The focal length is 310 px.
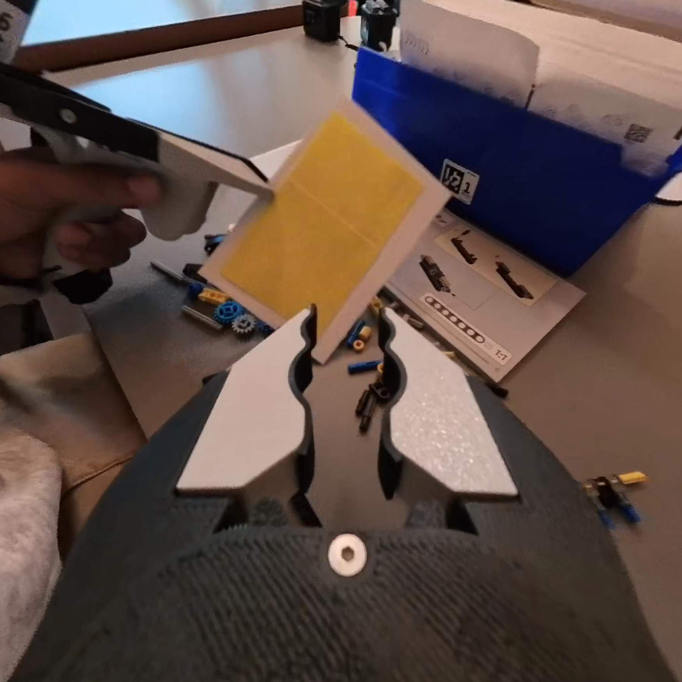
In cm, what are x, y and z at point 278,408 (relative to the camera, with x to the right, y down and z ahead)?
(-1.6, 1.7, 8.2)

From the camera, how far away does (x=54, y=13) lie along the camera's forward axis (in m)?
0.599

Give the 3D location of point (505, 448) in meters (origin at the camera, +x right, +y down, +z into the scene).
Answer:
(0.037, 0.024, 0.071)

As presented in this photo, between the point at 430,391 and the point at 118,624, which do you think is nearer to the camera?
the point at 118,624

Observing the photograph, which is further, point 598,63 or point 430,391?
point 598,63

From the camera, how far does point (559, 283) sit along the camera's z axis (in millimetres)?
260

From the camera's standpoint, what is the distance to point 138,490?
6.4cm

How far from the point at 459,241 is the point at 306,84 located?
0.419 meters

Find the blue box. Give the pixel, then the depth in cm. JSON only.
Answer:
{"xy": [522, 173], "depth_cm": 24.4}

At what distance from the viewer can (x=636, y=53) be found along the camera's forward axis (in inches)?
6.74

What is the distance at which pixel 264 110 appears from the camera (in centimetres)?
45.0

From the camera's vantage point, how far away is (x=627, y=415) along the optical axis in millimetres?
200

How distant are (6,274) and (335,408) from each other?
22.3 cm

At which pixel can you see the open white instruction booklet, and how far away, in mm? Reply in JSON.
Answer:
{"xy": [482, 299], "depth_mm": 250}

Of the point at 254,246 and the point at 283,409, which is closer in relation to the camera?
the point at 283,409

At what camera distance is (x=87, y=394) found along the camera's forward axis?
0.754 ft

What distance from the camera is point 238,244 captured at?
212 millimetres

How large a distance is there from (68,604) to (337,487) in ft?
0.466

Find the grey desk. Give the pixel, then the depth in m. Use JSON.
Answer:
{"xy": [217, 84], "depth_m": 0.498}

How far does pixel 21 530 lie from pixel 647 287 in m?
0.444
